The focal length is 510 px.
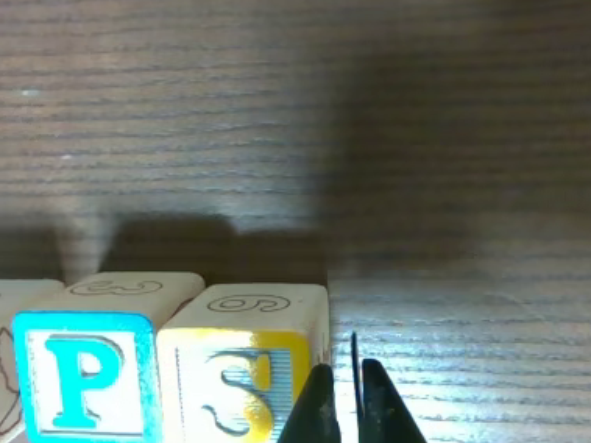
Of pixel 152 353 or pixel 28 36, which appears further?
pixel 28 36

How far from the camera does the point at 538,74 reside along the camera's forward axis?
0.11m

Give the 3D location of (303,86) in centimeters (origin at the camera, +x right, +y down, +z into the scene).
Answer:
(0.2, -3.1, 11.6)

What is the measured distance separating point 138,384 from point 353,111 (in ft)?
0.24

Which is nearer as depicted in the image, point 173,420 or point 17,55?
point 173,420

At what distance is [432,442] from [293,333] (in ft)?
0.19

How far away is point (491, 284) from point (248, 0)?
86 millimetres

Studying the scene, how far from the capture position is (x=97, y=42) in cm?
12.3

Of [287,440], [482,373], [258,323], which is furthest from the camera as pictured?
[482,373]

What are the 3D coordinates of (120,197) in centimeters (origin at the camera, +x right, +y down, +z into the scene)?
(-4.3, -0.6, 12.8)

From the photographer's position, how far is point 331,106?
115 mm

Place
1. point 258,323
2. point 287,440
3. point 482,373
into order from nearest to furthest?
point 287,440, point 258,323, point 482,373

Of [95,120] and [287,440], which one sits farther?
[95,120]

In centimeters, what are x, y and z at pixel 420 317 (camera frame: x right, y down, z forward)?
(3.0, 2.3, 11.9)

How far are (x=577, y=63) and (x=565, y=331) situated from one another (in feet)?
0.20

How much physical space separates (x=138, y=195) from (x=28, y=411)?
0.05 metres

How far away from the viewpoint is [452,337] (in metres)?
0.12

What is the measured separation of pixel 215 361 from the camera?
0.10 meters

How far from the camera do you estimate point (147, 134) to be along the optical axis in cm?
12.5

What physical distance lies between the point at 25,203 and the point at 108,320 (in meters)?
0.05

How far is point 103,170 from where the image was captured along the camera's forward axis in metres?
0.13

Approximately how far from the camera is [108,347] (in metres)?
0.10

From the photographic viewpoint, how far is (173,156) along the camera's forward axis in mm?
124
